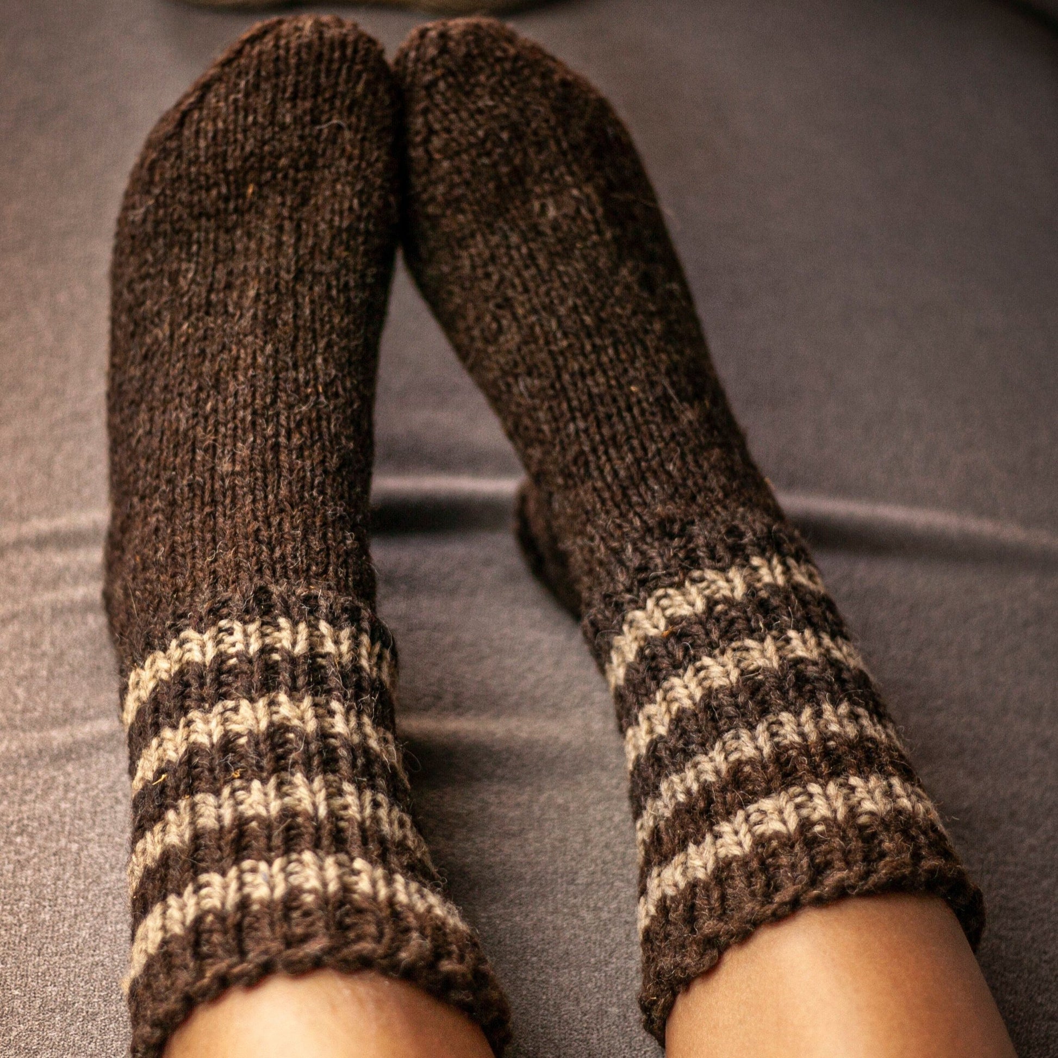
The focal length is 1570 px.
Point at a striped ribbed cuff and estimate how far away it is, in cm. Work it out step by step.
Location: (758, 765)
Endpoints: (720, 558), (787, 913)
Size in the image = √((787 - 720)² + (913 - 558)²) = 361 px
Physical size ≈ 10.7 cm
Distance from the camera = focal length · physical size / size in the image = 1570 · 10.7 / 361 = 46.5 cm
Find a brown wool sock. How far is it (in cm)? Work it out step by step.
Location: (655, 515)
Endpoints: (455, 26), (810, 901)
Size in the image = √((810 - 455)² + (901 - 26)²) = 944 px
Physical size ≈ 31.7 cm
Distance from the camera = focal length · physical size / size in the image = 1570 · 31.7 / 944 = 52.7 cm
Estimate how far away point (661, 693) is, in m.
0.49
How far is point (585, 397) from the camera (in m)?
0.56
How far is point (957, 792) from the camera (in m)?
0.53
